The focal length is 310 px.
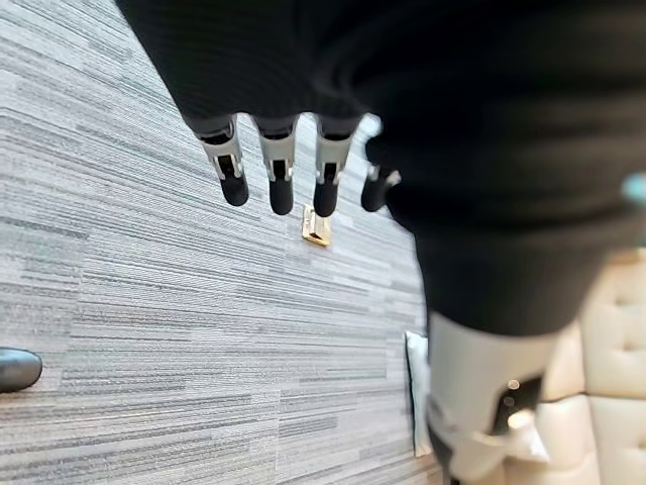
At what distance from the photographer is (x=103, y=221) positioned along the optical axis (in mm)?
578

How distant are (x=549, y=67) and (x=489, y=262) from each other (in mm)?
29

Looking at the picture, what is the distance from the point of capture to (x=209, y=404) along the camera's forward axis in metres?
0.667

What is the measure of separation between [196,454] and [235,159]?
2.257 ft

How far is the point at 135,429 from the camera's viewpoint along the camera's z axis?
0.573 metres

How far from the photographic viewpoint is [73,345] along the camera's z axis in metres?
0.526

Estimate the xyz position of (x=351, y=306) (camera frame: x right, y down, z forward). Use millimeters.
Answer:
(68, 141, 984)

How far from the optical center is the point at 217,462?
0.664 metres

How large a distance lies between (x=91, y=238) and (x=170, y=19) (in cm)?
63.0

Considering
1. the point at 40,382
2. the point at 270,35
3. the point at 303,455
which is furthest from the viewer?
the point at 303,455

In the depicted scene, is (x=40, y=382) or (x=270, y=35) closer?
(x=270, y=35)

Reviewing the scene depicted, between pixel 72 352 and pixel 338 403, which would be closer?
pixel 72 352

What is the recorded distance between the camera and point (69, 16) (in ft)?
1.889

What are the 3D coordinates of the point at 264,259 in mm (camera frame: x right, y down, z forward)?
(-164, -5, 799)

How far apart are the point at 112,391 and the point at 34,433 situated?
110mm

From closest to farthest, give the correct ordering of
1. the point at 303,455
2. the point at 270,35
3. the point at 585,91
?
1. the point at 585,91
2. the point at 270,35
3. the point at 303,455

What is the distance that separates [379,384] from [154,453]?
2.131 ft

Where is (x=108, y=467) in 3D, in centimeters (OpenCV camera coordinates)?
(-37.4, 34.8, 53.8)

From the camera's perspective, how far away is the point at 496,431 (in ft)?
0.300

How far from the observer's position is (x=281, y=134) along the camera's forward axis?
0.137 m

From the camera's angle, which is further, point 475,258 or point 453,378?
point 453,378

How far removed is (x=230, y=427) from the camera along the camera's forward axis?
0.691 metres

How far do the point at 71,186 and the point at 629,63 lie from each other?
715 millimetres
